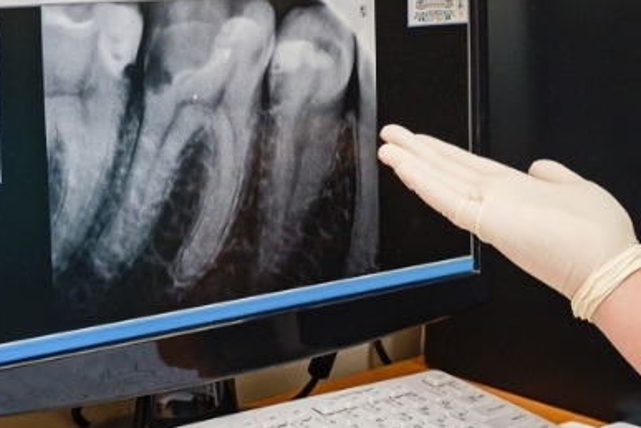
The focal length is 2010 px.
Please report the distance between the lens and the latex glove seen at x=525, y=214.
1.32 m
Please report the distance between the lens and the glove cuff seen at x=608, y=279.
1.29 m
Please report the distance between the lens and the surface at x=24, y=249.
1.33 m
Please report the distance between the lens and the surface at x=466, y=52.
1.52 m
